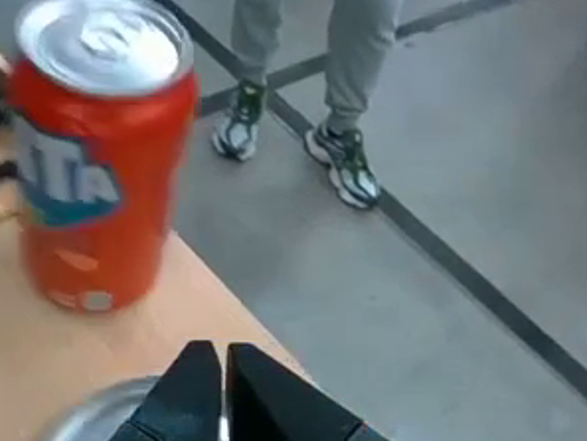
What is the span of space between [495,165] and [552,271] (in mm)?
391

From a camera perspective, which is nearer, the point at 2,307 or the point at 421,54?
the point at 2,307

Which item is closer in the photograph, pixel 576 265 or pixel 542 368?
pixel 542 368

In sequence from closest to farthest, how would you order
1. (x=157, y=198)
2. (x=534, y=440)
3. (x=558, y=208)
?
(x=157, y=198) < (x=534, y=440) < (x=558, y=208)

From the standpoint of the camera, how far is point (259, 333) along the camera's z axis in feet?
0.964

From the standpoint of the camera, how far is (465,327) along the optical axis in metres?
1.628

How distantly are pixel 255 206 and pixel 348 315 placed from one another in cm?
37.6

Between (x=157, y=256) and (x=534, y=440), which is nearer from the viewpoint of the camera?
(x=157, y=256)

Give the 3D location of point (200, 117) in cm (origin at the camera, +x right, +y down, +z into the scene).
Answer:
(-27.2, -29.5, 186.0)

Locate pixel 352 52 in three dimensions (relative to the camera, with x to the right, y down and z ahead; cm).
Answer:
(13.1, -39.6, 160.7)

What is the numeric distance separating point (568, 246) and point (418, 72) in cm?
76.5

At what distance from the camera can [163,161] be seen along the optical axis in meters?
0.216

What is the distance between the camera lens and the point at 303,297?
155.0 centimetres

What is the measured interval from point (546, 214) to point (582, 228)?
0.101 metres

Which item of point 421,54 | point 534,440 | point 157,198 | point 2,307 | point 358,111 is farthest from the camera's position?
point 421,54

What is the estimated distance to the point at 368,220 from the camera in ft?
5.838

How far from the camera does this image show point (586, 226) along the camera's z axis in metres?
1.984

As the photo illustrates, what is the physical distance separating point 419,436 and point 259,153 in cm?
86.1

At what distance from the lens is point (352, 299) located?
62.47 inches

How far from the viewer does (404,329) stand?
157.2 cm

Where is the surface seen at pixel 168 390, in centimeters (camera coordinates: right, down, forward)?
(-1.6, 2.2, 8.2)

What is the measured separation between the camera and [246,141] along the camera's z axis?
179.0 centimetres

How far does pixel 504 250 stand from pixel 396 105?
58.8 centimetres
